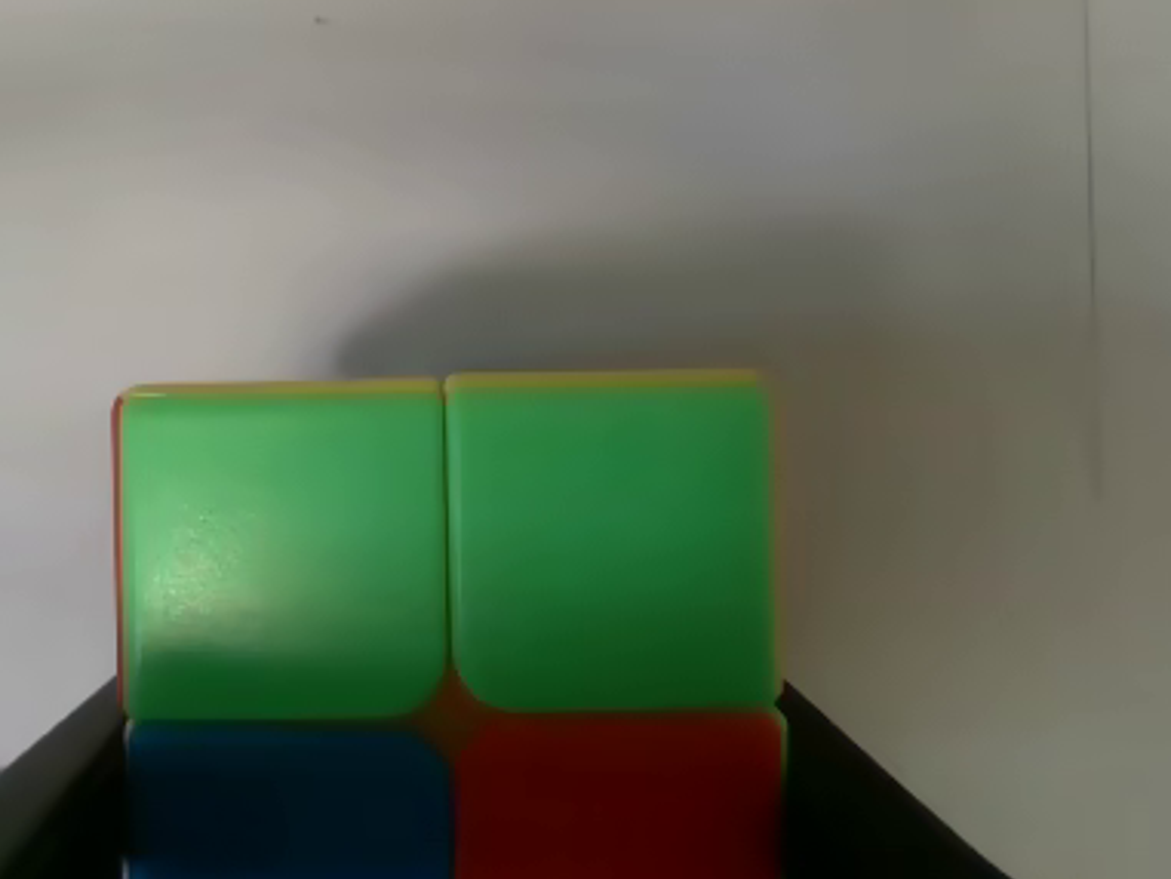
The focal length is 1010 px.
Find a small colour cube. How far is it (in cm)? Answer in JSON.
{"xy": [607, 462], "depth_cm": 7.7}
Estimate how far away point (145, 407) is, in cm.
7.8
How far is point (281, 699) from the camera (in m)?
0.075
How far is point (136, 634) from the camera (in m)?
0.077
